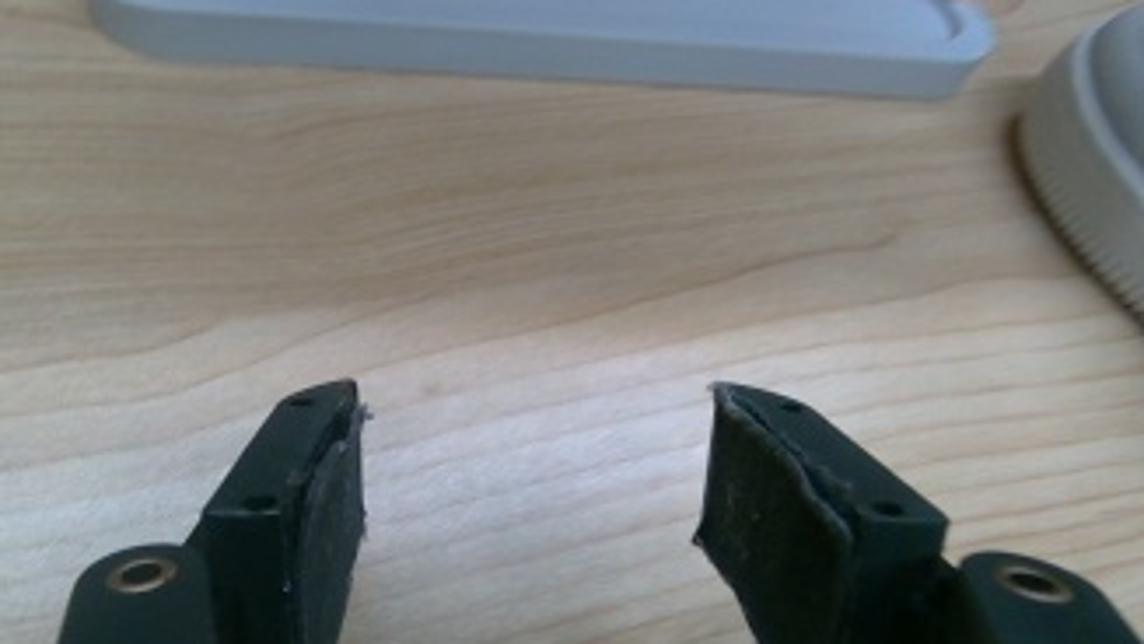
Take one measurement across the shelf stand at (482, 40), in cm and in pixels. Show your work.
True size ≈ 23.1 cm
Opposite edges: (117, 40), (991, 40)
Size in the image = 991 - 117 = 874 px
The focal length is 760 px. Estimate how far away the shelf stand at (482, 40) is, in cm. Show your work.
Distance = focal length · true size / size in the image = 760 · 23.1 / 874 = 20.1 cm
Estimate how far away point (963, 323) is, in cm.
17.0
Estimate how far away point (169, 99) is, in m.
0.167
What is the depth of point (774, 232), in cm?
17.5
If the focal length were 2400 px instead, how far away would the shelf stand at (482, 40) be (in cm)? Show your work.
Distance = focal length · true size / size in the image = 2400 · 23.1 / 874 = 63.4 cm
